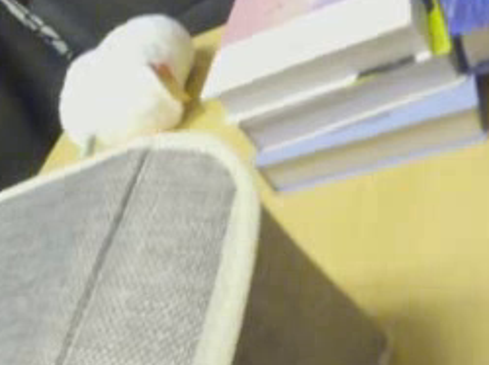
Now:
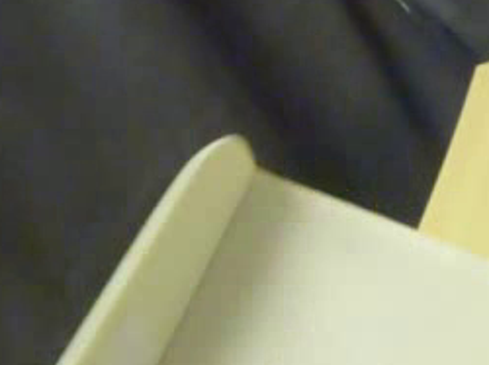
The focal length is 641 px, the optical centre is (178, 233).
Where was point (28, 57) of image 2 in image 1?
out of view
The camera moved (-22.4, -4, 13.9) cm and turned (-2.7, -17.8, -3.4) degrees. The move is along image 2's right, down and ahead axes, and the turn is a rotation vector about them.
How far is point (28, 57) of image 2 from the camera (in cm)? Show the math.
In image 1: out of view, so can't triangulate
Depth: about 56.6 cm
